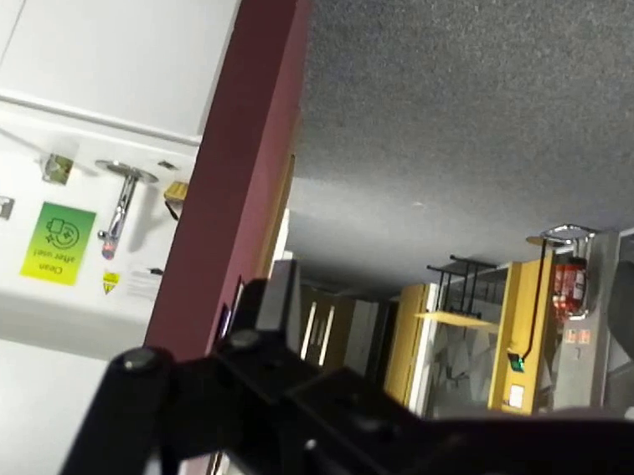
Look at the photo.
I need to know: is point (20, 180) nearer the camera than the red fire extinguisher @ (570, 284) is? (Y/N)
Y

I want to know how far point (51, 436) is from the red fire extinguisher @ (570, 284). Answer in m.
4.29 metres

I want to know how far point (51, 436) is from the camera. Answer in m.
2.26 metres

